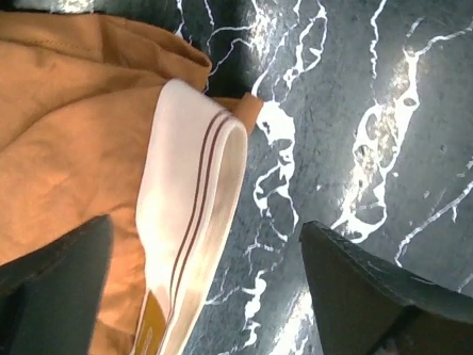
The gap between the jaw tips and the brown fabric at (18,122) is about 0.082 m.
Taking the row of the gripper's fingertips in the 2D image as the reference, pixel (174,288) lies below it.
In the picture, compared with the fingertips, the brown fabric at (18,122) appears higher.
